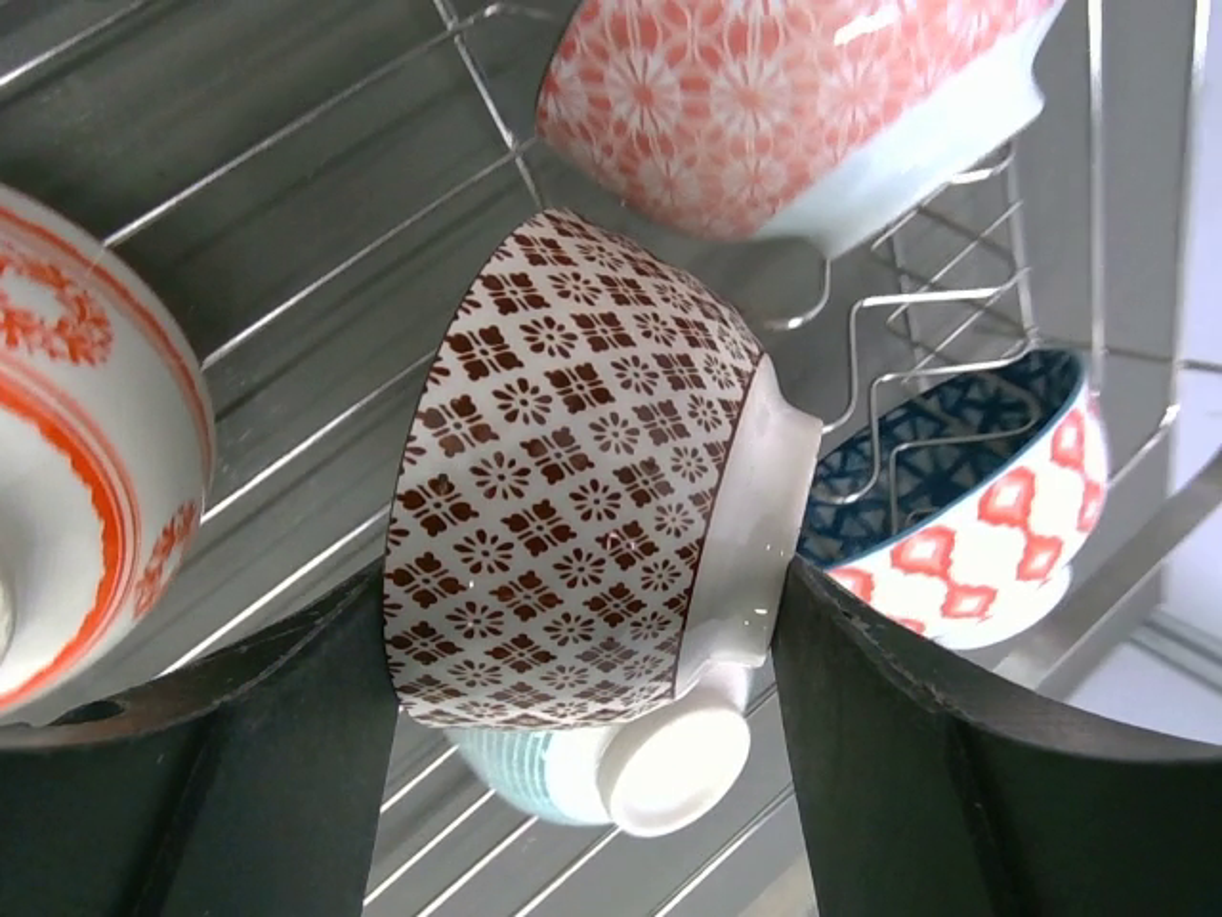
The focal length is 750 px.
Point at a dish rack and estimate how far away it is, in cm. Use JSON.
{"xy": [289, 172], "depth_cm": 18.5}
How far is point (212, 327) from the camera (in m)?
0.190
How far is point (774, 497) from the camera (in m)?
0.130
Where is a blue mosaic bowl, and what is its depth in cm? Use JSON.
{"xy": [955, 518], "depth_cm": 18.4}
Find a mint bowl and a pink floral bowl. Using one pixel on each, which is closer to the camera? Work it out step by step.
Mint bowl: at (545, 784), depth: about 22.2 cm
Pink floral bowl: at (764, 98), depth: about 11.7 cm
Depths: 11.7 < 22.2
Closer: pink floral bowl
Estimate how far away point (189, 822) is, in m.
0.069
